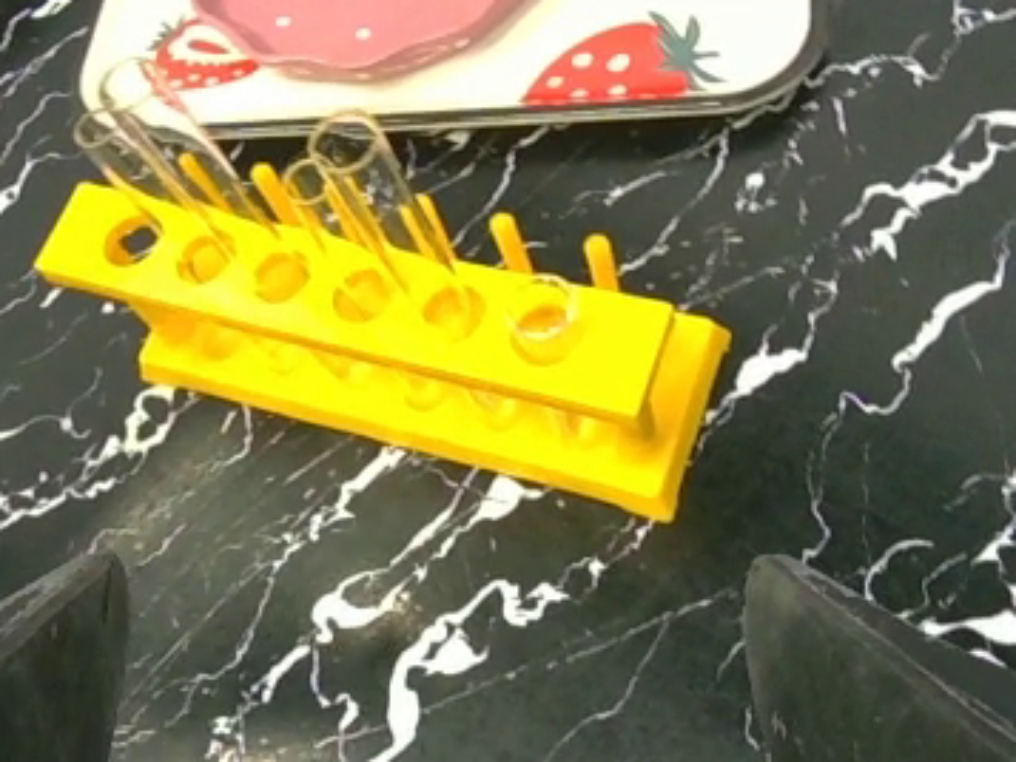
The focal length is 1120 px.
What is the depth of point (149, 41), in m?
0.563
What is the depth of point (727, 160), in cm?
45.7
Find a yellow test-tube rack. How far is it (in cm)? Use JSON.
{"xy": [508, 368], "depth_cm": 34.3}
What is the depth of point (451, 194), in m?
0.485
